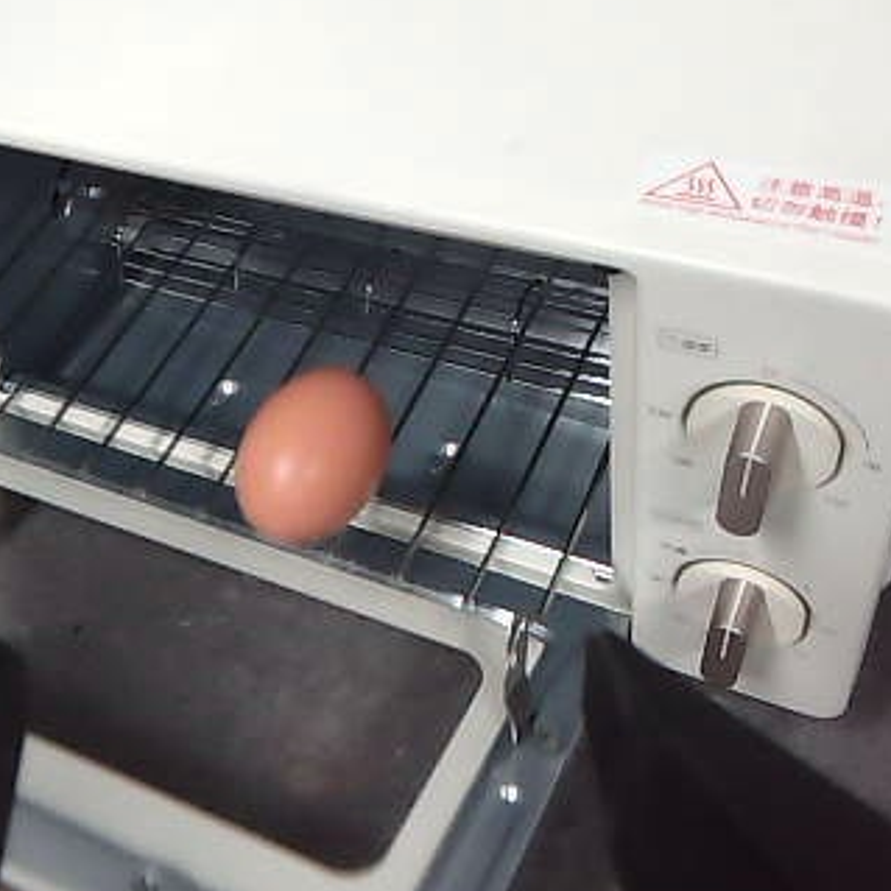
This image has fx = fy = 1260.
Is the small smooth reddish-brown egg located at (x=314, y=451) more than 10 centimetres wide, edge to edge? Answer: No
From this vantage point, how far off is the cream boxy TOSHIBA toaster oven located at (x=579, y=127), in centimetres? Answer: 31 centimetres
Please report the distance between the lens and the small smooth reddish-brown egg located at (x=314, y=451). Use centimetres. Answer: 38 centimetres
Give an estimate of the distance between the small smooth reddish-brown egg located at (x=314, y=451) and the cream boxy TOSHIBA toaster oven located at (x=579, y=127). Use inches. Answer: 5 inches
